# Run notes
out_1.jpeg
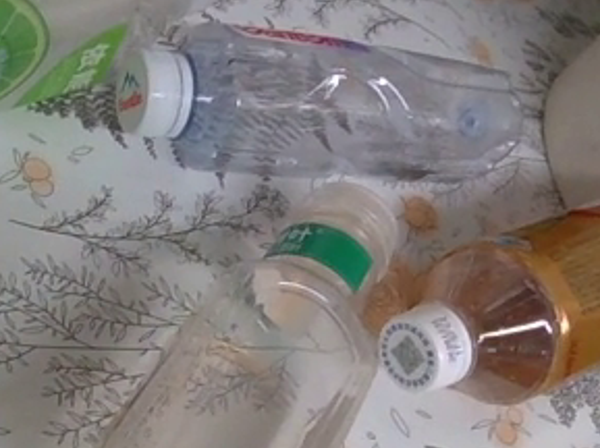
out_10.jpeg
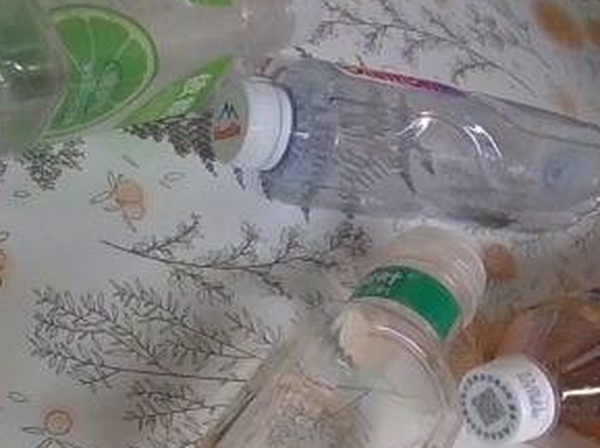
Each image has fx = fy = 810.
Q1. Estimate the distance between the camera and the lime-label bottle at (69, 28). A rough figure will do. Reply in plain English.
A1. I'd estimate 244 mm.

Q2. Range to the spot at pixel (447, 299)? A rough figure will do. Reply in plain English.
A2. The spot at pixel (447, 299) sits about 286 mm away.

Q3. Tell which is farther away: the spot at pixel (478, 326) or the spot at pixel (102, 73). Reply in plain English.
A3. The spot at pixel (478, 326) sits farther back.

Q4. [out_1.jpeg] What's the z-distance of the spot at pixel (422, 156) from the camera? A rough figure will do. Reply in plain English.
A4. Close to 363 mm.

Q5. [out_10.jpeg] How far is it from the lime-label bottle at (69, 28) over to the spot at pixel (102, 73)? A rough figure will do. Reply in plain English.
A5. The distance is about 17 mm.

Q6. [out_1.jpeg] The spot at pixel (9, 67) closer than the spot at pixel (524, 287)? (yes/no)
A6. yes

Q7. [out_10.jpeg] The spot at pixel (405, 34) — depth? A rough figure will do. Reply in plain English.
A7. Approximately 445 mm.

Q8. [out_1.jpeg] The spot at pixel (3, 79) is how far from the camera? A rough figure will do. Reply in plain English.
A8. Depth: 260 mm.

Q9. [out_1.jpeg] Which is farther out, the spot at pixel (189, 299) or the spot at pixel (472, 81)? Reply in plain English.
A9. Looks like the spot at pixel (472, 81).

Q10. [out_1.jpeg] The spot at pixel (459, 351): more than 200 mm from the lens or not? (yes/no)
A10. yes

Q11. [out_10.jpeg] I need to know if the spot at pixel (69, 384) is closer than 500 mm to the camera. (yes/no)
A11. yes

